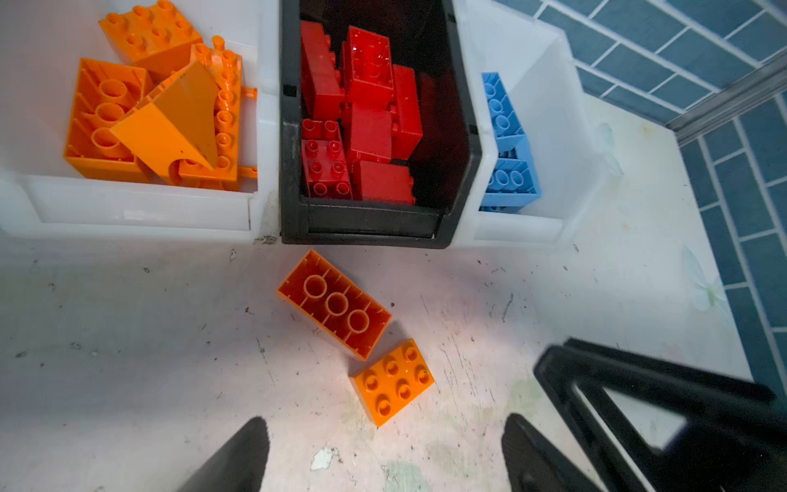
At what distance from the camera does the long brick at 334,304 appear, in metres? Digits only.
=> 0.170
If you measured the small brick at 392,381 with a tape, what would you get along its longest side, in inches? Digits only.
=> 1.9
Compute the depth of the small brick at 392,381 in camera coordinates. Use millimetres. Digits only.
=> 179
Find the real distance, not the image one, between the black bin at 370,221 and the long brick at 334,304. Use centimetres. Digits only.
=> 5.6
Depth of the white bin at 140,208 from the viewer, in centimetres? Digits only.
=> 14.0
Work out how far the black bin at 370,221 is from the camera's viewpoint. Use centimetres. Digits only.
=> 18.3
